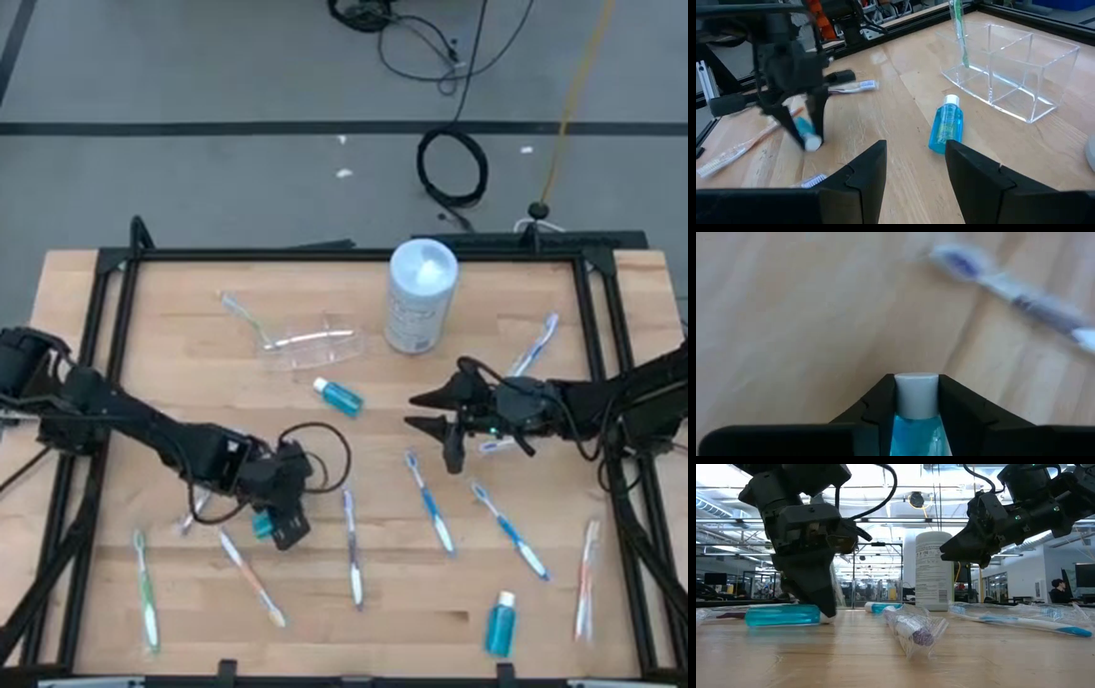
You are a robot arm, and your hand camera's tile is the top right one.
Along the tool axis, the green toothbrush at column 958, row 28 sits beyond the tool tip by 0.26 meters.
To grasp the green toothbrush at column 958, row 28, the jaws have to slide right.
